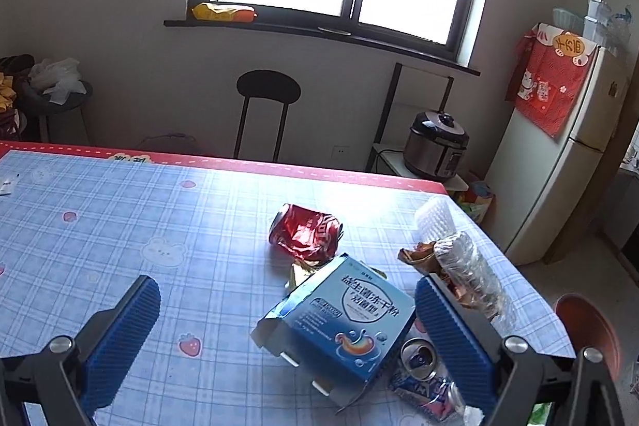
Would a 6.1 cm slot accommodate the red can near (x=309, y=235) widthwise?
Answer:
Nope
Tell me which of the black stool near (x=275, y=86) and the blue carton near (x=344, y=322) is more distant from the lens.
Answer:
The black stool.
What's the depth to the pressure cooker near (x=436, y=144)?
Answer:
Roughly 123.4 cm from the viewpoint.
